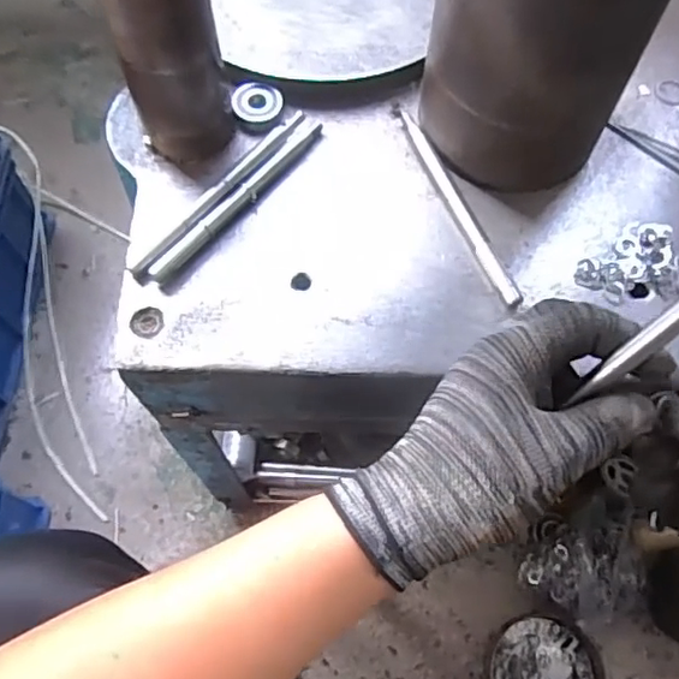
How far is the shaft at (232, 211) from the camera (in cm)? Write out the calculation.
Opposite edges: (151, 282), (316, 119)
Real size: about 15.7 cm
Apparent size = sqrt((316 - 151)^2 + (282 - 119)^2) = 232 px
Focal length: about 690 px
Distance from the camera = focal length * real size / apparent size = 690 * 15.7 / 232 = 46.7 cm
